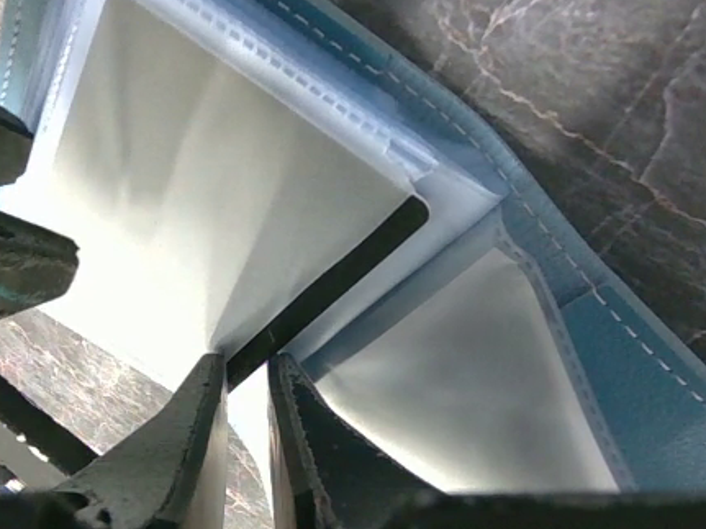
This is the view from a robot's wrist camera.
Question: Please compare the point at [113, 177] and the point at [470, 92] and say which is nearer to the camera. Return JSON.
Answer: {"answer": "point at [470, 92]"}

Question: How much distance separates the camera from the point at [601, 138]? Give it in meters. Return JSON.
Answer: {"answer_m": 0.099}

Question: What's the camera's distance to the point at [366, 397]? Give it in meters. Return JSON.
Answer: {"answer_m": 0.133}

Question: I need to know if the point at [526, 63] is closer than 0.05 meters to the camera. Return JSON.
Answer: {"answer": false}

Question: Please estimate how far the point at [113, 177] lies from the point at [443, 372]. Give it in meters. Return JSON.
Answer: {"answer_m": 0.068}

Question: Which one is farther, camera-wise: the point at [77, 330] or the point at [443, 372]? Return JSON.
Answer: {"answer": "point at [77, 330]"}

